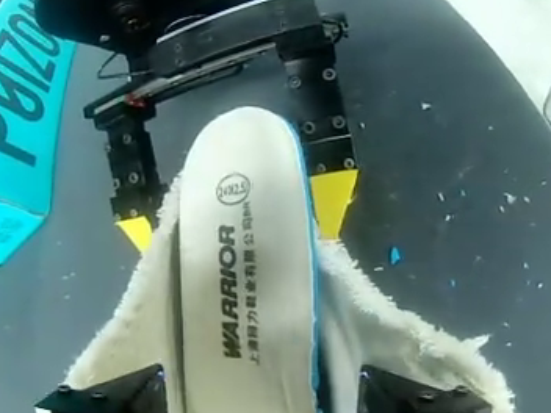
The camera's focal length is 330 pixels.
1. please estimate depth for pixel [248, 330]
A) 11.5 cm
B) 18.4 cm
A) 11.5 cm
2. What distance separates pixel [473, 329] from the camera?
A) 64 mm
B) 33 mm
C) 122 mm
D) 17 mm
C) 122 mm
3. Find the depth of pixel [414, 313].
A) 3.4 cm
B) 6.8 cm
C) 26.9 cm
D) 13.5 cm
D) 13.5 cm
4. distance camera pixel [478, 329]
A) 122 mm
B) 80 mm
A) 122 mm
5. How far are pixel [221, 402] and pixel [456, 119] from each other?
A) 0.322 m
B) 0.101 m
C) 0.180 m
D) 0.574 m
C) 0.180 m
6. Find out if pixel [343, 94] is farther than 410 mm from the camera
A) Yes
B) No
B) No
